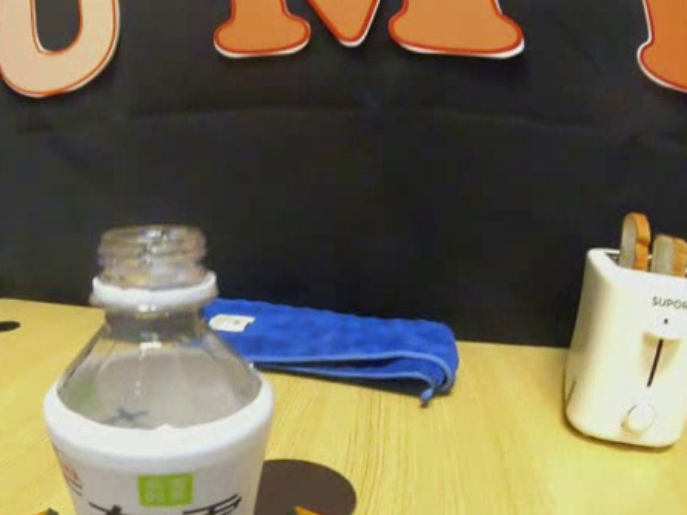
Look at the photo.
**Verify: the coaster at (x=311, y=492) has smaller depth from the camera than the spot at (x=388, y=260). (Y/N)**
Y.

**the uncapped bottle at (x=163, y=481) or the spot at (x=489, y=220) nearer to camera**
The uncapped bottle at (x=163, y=481).

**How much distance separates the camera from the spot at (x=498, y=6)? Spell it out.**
Forty-three centimetres.

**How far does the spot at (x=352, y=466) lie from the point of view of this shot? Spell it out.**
Thirty-one centimetres.

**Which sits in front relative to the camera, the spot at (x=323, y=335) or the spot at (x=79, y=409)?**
The spot at (x=79, y=409).

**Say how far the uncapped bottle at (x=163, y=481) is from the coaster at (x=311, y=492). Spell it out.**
Twenty-two centimetres.

